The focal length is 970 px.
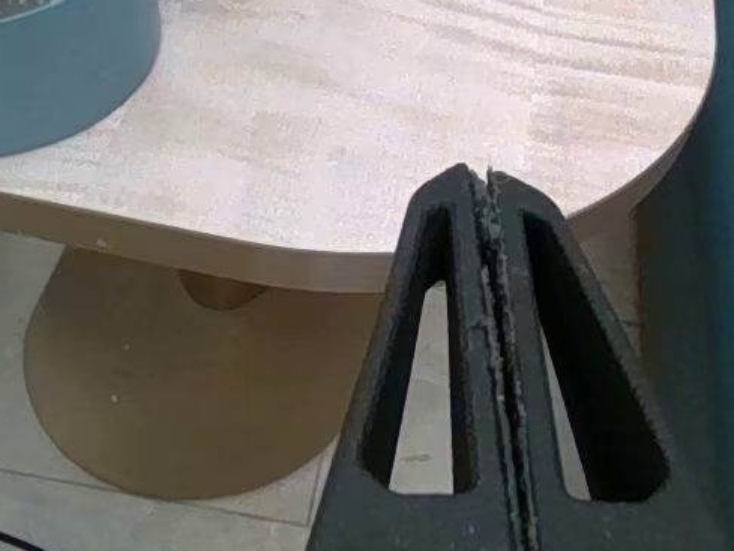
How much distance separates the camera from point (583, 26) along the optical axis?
36.6 cm

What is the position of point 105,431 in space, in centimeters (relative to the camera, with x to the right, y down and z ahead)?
(-27.2, 16.2, 101.9)

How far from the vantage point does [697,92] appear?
352 mm

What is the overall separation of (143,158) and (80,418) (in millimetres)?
774

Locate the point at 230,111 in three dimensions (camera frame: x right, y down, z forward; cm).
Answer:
(-4.6, -5.5, 32.3)

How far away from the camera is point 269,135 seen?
0.318 meters

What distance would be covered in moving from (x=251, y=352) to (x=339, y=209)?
79.8cm

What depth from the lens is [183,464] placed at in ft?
3.290

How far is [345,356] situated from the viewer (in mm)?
1099

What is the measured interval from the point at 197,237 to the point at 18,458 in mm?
797

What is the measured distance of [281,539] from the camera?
0.978 metres

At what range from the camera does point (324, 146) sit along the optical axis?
31.8 cm

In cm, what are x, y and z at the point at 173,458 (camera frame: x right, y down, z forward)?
(-19.9, 18.8, 100.6)

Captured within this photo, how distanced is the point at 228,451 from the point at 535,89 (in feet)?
2.443

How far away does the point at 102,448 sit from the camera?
1008 mm

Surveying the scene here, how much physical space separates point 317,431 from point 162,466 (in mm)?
165

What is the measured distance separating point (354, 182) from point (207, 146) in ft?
0.162

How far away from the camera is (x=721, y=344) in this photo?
2.254 ft
